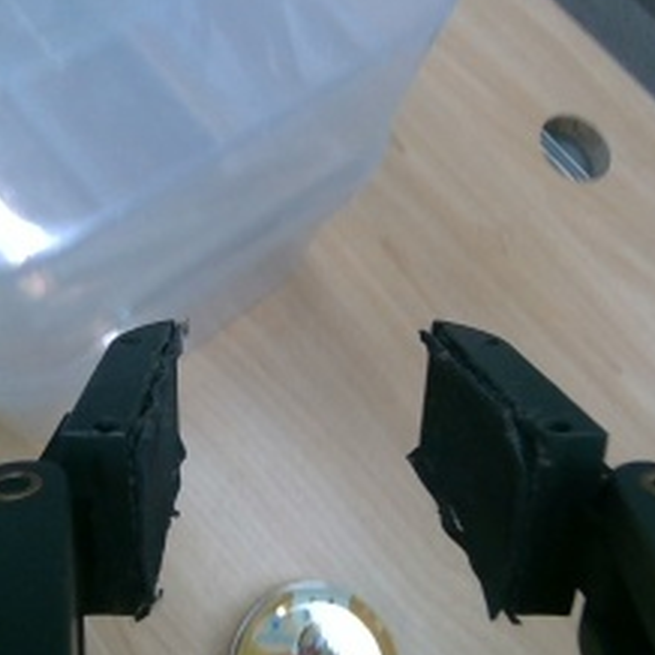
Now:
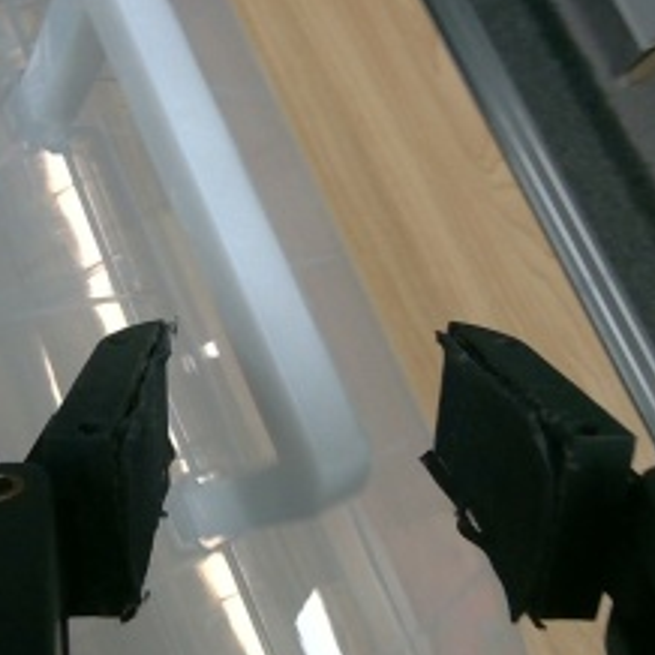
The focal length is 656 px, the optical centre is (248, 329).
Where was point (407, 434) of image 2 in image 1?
[376, 72]
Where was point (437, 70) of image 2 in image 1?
out of view
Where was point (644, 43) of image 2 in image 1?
out of view
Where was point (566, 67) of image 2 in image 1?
out of view
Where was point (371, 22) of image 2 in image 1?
out of view
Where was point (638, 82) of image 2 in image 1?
out of view
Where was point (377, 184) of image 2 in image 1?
out of view
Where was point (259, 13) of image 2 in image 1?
out of view
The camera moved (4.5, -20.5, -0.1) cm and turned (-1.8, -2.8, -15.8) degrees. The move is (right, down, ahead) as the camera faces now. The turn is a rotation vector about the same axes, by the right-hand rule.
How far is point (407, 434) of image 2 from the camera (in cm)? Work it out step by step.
Same point in image 1: (376, 72)
Lens distortion: small
With the camera's turn undone = (376, 72) rotated by (1.8, 2.8, 15.8) degrees = (481, 95)
Disparity in y = 95 - 434 = -339 px
Pixels from centre = 95 - 329 = -234 px
Depth = (focal length · move down - pixels from centre · move ahead) / disparity = (656 · (-20.5) - (-234) · (-0.1)) / (-339) = (-13448 - 23.4) / (-339) = -13471.4 / (-339) = 39.7 cm
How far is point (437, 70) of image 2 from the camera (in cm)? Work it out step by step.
Same point in image 1: out of view, so can't triangulate
Depth by eye ≈ 46.8 cm
